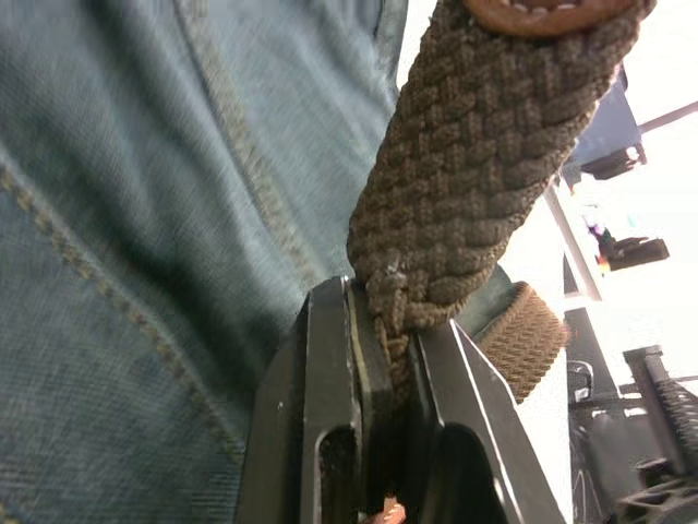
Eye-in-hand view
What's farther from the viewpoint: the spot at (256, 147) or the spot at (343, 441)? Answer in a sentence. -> The spot at (256, 147), it's more distant.
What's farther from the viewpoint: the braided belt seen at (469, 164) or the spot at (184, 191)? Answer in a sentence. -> The spot at (184, 191), it's more distant.
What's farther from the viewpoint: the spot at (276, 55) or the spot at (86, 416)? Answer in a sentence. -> The spot at (276, 55), it's more distant.
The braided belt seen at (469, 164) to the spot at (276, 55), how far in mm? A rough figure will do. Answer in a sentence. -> I'd say 106 mm.
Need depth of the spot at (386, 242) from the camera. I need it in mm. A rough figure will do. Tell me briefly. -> Estimated at 72 mm.
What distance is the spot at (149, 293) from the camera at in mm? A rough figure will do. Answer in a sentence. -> It's about 87 mm away.
